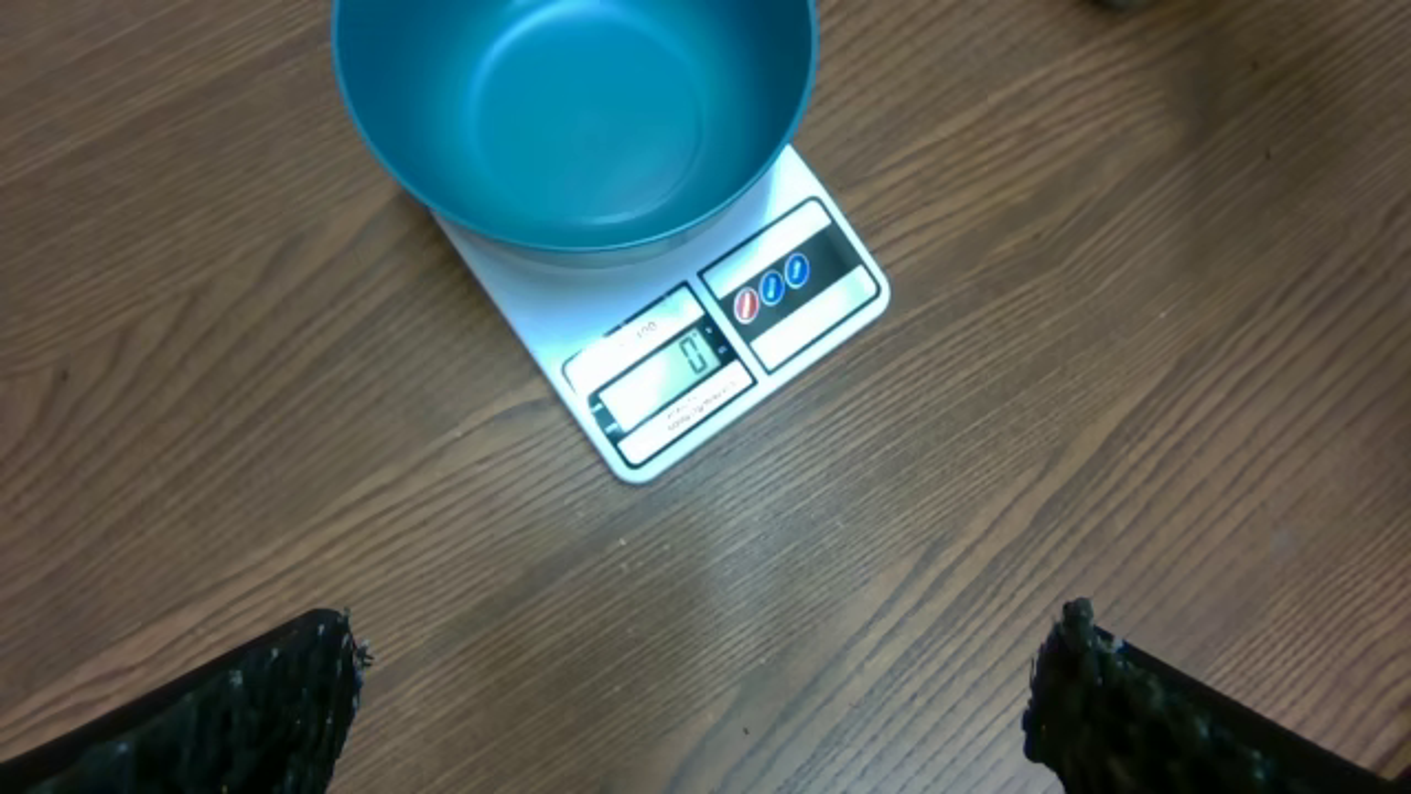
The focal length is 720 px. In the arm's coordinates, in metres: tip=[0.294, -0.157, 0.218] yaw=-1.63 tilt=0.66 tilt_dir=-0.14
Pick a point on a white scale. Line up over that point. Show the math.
White scale: pixel (673, 334)
Where the gripper would land: (670, 577)
Offset right in the picture: about -0.001 m
Offset up in the picture: about 0.105 m
Picture right, in the arm's axes = (cos(yaw), sin(yaw)) = (cos(-1.63), sin(-1.63)) = (-0.059, -0.998)
Picture up, in the arm's axes = (-sin(yaw), cos(yaw)) = (0.998, -0.059)
Move = offset right * picture right + offset up * picture up = -0.001 * (-0.059, -0.998) + 0.105 * (0.998, -0.059) = (0.105, -0.005) m
New position = tip + move = (0.294, -0.157) + (0.105, -0.005) = (0.399, -0.162) m
Length of the move = sqrt(0.105^2 + (-0.005)^2) = 0.105 m
Lined up before the move (within 0.02 m)? 0.105 >= 0.02, so no
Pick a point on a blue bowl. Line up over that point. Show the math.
Blue bowl: pixel (576, 122)
Where the gripper would land: (670, 577)
Offset right in the picture: about -0.045 m
Offset up in the picture: about 0.193 m
Picture right, in the arm's axes = (cos(yaw), sin(yaw)) = (cos(-1.63), sin(-1.63)) = (-0.059, -0.998)
Picture up, in the arm's axes = (-sin(yaw), cos(yaw)) = (0.998, -0.059)
Move = offset right * picture right + offset up * picture up = -0.045 * (-0.059, -0.998) + 0.193 * (0.998, -0.059) = (0.195, 0.034) m
New position = tip + move = (0.294, -0.157) + (0.195, 0.034) = (0.489, -0.123) m
Length of the move = sqrt(0.195^2 + 0.034^2) = 0.198 m
Lined up before the move (within 0.02 m)? 0.198 >= 0.02, so no
